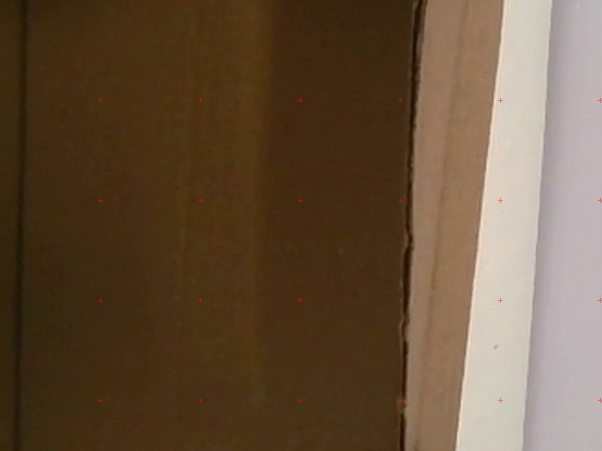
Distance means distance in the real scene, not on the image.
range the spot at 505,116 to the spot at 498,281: 3.9 in
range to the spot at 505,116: 15.8 in
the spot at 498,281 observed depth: 16.8 in
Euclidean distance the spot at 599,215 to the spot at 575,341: 3.7 in
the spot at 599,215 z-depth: 17.9 in
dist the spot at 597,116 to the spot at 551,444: 9.6 in
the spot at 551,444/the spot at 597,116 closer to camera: The spot at 597,116
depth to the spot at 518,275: 18.2 in
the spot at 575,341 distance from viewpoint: 19.0 in
